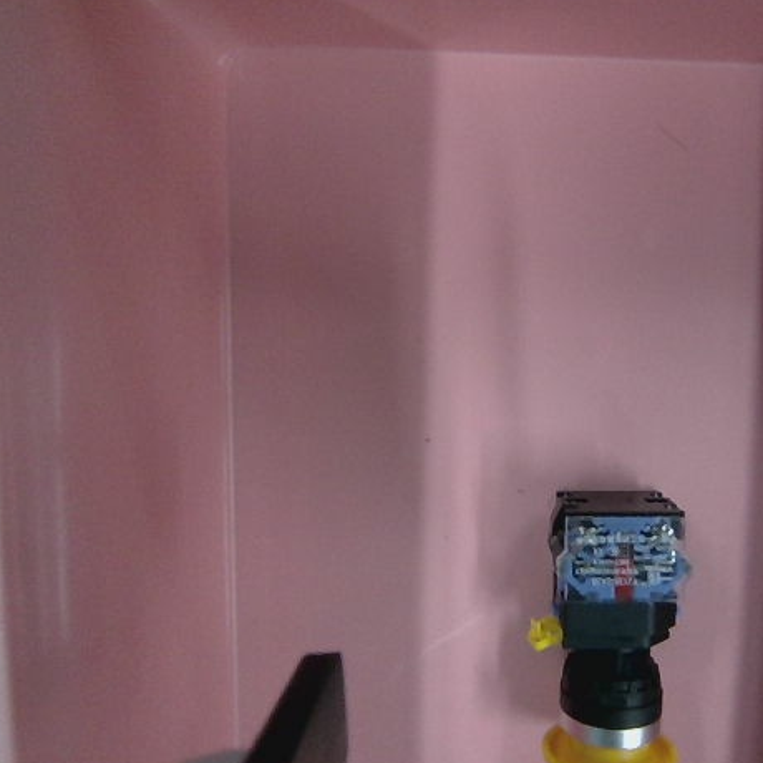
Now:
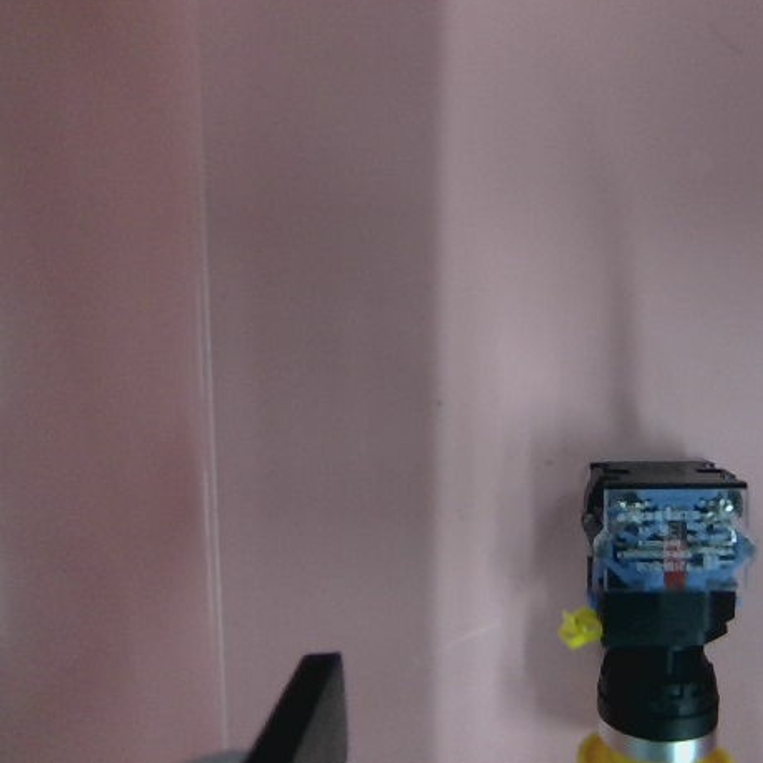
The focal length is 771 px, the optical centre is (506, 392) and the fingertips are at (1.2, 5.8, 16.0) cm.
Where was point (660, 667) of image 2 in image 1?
[612, 666]
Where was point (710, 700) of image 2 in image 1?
[654, 695]
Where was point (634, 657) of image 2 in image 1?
[589, 658]
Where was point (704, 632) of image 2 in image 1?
[648, 637]
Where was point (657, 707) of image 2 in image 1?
[608, 700]
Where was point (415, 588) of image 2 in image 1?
[404, 597]
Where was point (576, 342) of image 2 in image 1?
[545, 388]
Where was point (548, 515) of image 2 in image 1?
[520, 536]
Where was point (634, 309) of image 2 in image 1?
[594, 360]
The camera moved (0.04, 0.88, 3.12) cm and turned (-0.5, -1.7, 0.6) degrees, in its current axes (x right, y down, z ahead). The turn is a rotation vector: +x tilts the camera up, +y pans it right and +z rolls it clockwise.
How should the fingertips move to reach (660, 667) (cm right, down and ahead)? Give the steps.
Match in image 1: (612, 666)
Lens distortion: small
With the camera's turn undone = (612, 666) rotated by (0.5, 1.7, -0.6) degrees = (638, 658)
Parallax in x = 638 - 660 = -22 px
Pixels from centre = 638 - 506 = 132 px
Depth = (focal length · move right - pixels from centre · move ahead) / parallax = (771 · 0.04 - 132 · 3.12) / (-22) = (30.84 - 411.84) / (-22) = -381 / (-22) = 17.3 cm
Right of the camera = (x - centre x) · depth / focal length = (660 - 506) · 17.3 / 771 = 3.5 cm
Down from the camera = (y - centre y) · depth / focal length = (667 - 392) · 17.3 / 771 = 6.2 cm
Offset = (right, down, depth) - fingertips = (3.5, 6.2, 17.3) - (1.2, 5.8, 16.0) = (2.3, 0.4, 1.3) cm
Between the fingers? maybe
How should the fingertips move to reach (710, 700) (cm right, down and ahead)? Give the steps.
Match in image 1: (654, 695)
Lens distortion: small
With the camera's turn undone = (654, 695) rotated by (0.5, 1.7, -0.6) degrees = (680, 687)
Parallax in x = 680 - 710 = -30 px
Pixels from centre = 680 - 506 = 174 px
Depth = (focal length · move right - pixels from centre · move ahead) / parallax = (771 · 0.04 - 174 · 3.12) / (-30) = (30.84 - 542.88) / (-30) = -512.04 / (-30) = 17.1 cm
Right of the camera = (x - centre x) · depth / focal length = (710 - 506) · 17.1 / 771 = 4.5 cm
Down from the camera = (y - centre y) · depth / focal length = (700 - 392) · 17.1 / 771 = 6.8 cm
Offset = (right, down, depth) - fingertips = (4.5, 6.8, 17.1) - (1.2, 5.8, 16.0) = (3.3, 1.0, 1.1) cm
Between the fingers? maybe
